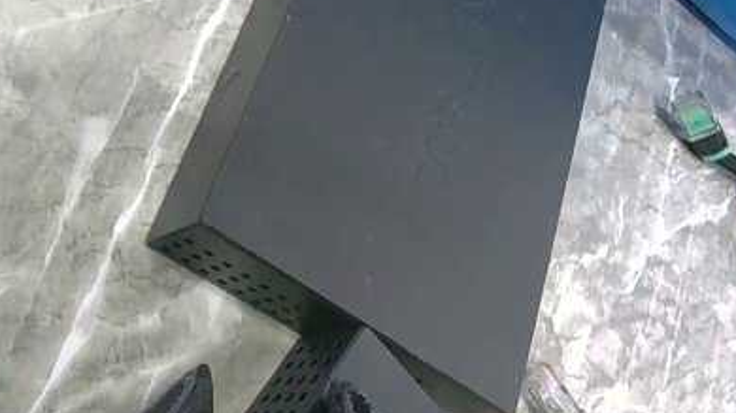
> Looking at this frame, how far are the fingertips from the black perforated switch box at <370, 178>? Give it in millimeters. Answer in JSON.
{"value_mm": 56}
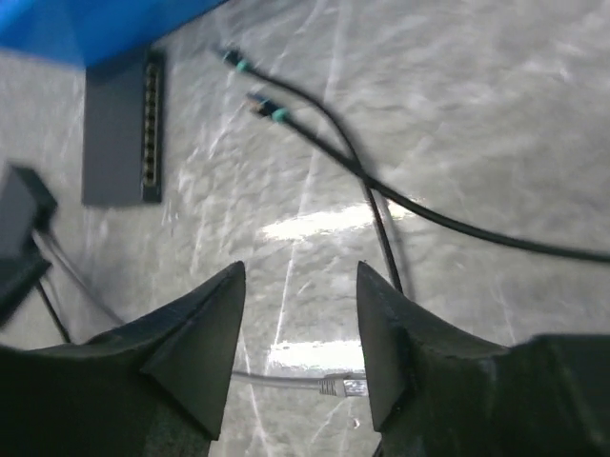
> Looking at this frame, how far are the fingertips from the teal-booted plug at <263, 107>? Give it in millimeters. Answer in JSON.
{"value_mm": 208}
